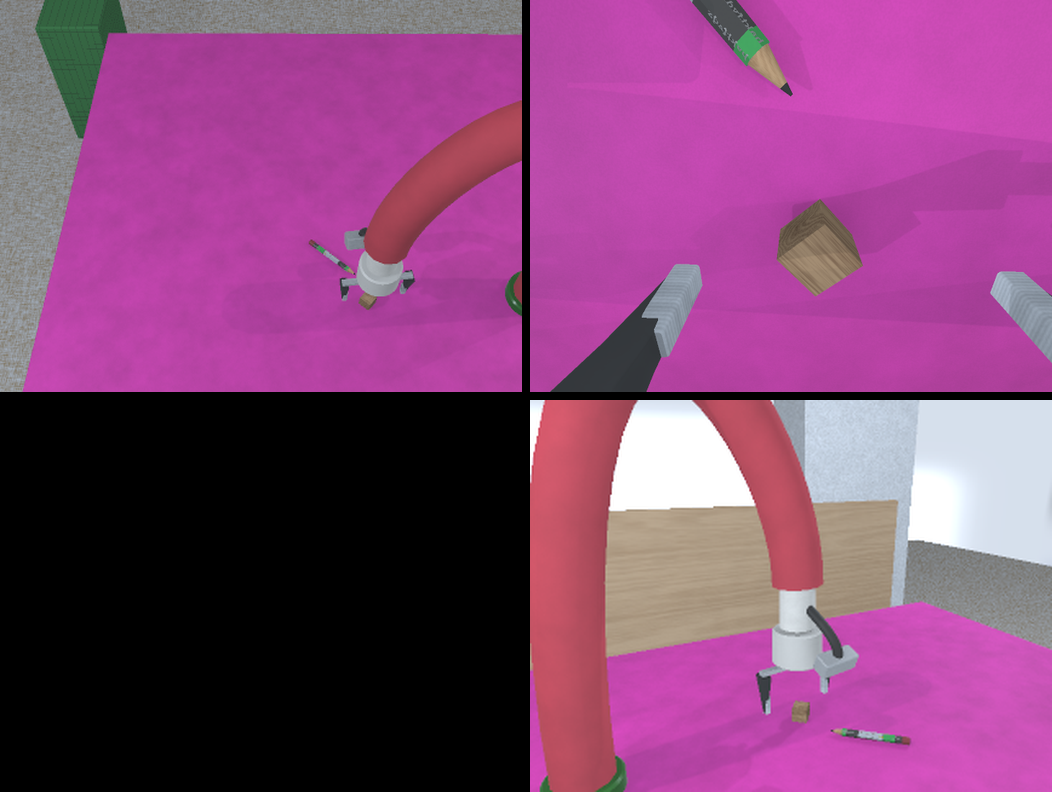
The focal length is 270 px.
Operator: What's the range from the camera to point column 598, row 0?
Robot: 0.087 meters
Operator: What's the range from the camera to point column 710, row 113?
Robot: 0.100 meters
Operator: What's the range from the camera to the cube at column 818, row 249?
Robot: 0.095 meters
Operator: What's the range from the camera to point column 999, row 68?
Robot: 0.092 meters
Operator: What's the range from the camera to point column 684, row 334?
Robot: 0.143 meters
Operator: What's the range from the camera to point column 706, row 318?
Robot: 0.139 meters
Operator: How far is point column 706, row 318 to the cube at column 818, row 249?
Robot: 0.081 meters
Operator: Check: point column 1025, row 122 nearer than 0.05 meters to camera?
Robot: no
